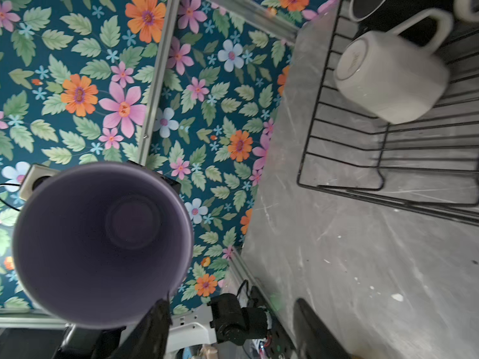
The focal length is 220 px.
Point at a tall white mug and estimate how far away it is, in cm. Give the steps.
Location: (392, 76)
Endpoints: (387, 32), (420, 116)
Apparent span = √((420 − 387)² + (116 − 32)²) = 90 px
True span ≈ 11.0 cm
Depth = focal length × true span ÷ apparent span = 220 × 11.0 ÷ 90 = 26.9 cm
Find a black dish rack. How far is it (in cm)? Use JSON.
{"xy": [439, 166], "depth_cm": 27.6}
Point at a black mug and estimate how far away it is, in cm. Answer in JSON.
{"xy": [377, 15], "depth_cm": 27.1}
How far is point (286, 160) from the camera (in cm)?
60.9
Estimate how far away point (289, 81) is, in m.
0.676
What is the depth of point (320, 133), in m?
0.496
